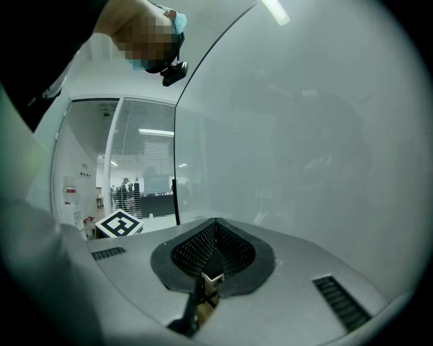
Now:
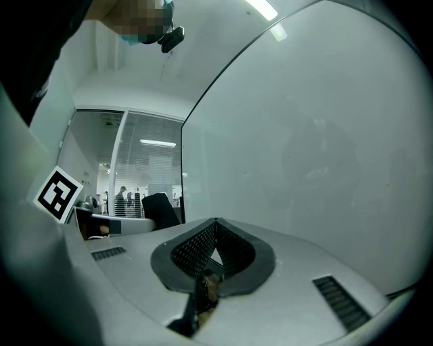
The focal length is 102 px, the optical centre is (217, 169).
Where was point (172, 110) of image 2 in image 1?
[168, 96]
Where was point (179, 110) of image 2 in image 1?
[173, 94]
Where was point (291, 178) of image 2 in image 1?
[299, 134]
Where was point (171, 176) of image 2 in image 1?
[168, 165]
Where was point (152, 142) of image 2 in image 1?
[147, 129]
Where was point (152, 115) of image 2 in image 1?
[147, 102]
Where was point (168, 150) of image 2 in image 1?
[164, 137]
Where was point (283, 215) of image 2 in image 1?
[291, 189]
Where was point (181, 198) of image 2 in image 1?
[173, 185]
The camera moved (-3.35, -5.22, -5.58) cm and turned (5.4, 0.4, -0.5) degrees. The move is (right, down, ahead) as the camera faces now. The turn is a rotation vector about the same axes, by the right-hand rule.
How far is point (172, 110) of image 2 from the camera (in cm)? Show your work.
In image 1: (168, 96)
Lens distortion: too large to triangulate
Depth by eye: about 149.3 cm
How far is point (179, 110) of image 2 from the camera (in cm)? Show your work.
In image 1: (173, 94)
Lens distortion: too large to triangulate
Depth by eye: about 157.1 cm
